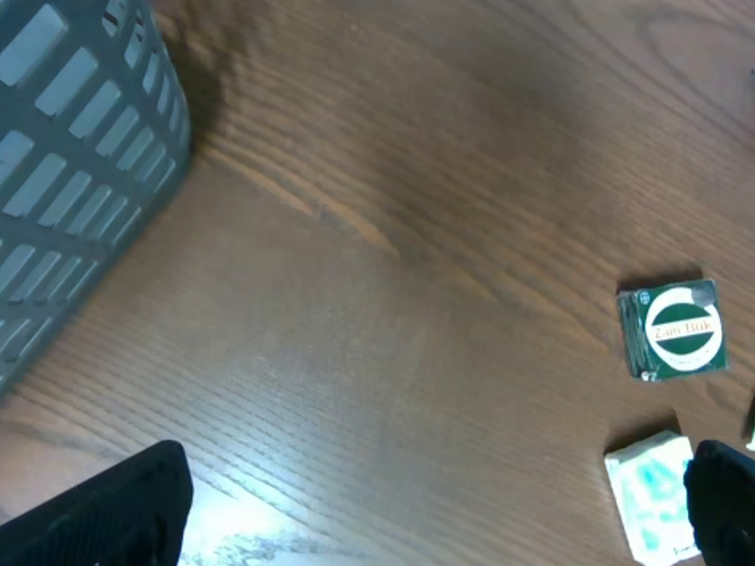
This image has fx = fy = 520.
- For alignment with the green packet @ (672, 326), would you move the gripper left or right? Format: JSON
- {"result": "right"}
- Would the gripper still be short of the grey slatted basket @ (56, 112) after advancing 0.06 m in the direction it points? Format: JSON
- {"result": true}
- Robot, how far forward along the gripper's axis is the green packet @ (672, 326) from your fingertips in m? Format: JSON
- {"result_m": 0.228}
